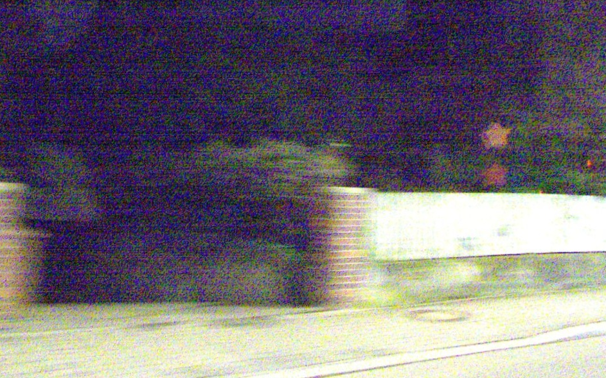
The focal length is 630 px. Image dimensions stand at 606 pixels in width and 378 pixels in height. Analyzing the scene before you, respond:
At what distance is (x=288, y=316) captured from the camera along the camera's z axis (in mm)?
7919

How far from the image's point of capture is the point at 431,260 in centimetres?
976

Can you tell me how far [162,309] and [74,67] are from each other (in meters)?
24.1

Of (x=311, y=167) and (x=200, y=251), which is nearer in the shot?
(x=311, y=167)

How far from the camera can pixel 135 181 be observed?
1507 centimetres

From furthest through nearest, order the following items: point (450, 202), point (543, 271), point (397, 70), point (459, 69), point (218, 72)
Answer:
point (397, 70) > point (459, 69) > point (218, 72) > point (543, 271) > point (450, 202)

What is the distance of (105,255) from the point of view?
55.5 feet

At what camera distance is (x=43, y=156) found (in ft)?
54.2

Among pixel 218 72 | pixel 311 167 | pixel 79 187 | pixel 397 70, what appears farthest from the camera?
pixel 397 70

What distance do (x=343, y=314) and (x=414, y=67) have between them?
3259 centimetres

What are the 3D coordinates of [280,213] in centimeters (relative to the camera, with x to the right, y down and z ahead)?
(-39, 38, 1031)

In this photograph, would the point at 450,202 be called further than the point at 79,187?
No

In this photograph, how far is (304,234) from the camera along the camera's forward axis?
31.9 feet

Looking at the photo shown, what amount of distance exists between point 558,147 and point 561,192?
86 centimetres

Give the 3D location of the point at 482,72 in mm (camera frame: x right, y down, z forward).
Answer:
(10026, -6378, 38705)

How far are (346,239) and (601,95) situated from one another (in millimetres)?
7178

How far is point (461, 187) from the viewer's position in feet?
41.9

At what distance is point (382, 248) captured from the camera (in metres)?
9.35

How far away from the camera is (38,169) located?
16429mm

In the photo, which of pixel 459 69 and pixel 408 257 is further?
pixel 459 69

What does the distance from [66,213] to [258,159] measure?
844 cm

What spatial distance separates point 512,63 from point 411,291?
2146 cm

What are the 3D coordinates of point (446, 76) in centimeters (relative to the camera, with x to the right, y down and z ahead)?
(810, -630, 3899)
